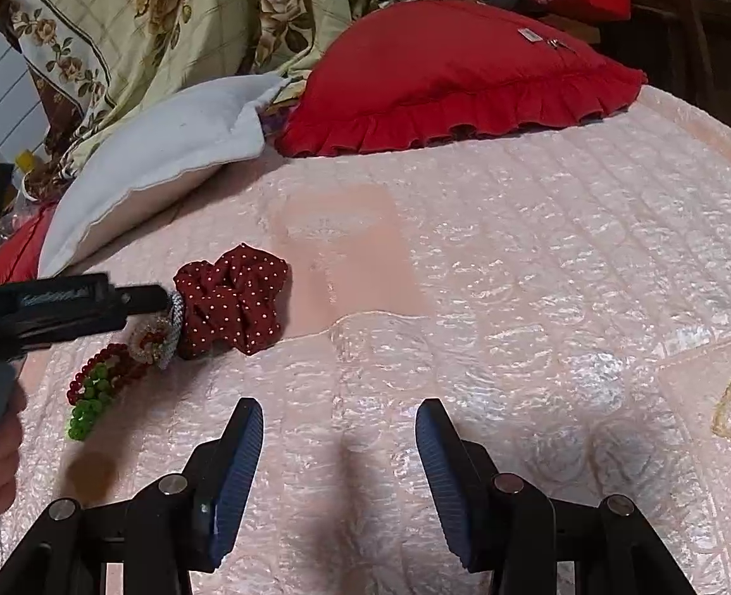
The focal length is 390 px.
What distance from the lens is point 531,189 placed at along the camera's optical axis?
239 millimetres

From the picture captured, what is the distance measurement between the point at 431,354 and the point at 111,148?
1.538 ft

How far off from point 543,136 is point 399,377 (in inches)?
9.27

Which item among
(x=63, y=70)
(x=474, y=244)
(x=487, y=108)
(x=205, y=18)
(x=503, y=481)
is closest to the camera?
(x=503, y=481)

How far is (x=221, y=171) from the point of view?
443 mm

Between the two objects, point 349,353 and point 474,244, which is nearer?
point 349,353

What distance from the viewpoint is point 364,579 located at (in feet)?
0.400

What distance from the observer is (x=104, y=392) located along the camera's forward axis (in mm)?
240

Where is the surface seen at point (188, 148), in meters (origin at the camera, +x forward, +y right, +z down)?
(0.343, -0.174, -0.152)

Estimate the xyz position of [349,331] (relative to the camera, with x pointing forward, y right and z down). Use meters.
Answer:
(0.210, -0.009, 0.018)

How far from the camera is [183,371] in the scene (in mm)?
234

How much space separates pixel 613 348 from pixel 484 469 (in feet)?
0.366

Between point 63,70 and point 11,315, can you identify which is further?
point 63,70

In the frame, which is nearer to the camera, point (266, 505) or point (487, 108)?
point (266, 505)

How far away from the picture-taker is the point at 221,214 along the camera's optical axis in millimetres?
365

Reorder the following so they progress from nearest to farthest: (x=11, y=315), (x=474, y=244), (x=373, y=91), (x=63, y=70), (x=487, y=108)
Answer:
1. (x=11, y=315)
2. (x=474, y=244)
3. (x=487, y=108)
4. (x=373, y=91)
5. (x=63, y=70)

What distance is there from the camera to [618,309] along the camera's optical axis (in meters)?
0.161

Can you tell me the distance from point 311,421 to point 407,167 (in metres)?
0.215

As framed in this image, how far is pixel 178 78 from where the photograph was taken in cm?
66.0

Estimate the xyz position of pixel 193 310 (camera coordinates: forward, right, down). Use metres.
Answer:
(0.229, -0.108, 0.008)

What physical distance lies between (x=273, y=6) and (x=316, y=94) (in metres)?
0.500

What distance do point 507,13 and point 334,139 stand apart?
0.243 metres

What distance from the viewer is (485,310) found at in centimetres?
19.0
